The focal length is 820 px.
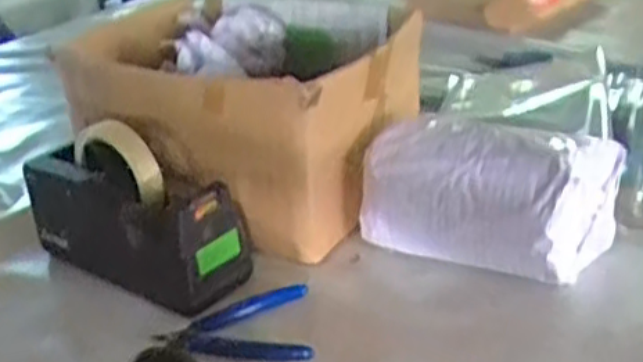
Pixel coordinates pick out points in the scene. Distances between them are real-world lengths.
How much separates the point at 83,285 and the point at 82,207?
0.222ft

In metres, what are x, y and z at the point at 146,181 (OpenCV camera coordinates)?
(-0.138, 0.000, 0.640)

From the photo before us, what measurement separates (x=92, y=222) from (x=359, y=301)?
22.3cm

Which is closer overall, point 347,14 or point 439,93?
point 347,14

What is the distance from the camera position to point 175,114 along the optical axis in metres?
0.655

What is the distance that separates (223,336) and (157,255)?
77 mm

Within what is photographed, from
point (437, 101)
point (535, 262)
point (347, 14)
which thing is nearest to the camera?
point (535, 262)

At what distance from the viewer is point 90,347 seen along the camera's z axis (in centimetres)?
61.1

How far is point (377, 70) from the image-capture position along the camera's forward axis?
0.680 meters

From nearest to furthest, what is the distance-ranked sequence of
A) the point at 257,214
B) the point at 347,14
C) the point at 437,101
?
the point at 257,214
the point at 347,14
the point at 437,101

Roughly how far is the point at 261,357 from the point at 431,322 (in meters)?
0.123

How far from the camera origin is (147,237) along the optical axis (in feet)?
1.972

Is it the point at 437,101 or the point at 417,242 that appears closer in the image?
the point at 417,242

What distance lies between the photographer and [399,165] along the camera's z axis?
65.0cm

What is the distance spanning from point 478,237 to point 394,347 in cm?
11.0

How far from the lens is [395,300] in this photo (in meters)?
0.621

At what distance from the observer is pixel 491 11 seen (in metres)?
1.142

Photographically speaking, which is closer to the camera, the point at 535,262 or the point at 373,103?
the point at 535,262

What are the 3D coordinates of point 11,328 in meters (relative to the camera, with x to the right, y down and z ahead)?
(-0.240, 0.114, 0.629)

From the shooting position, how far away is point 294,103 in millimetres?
609

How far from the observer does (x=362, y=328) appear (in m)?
0.594

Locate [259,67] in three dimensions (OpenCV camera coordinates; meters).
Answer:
(-0.063, -0.115, 0.829)

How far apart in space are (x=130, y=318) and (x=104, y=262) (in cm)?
6.0
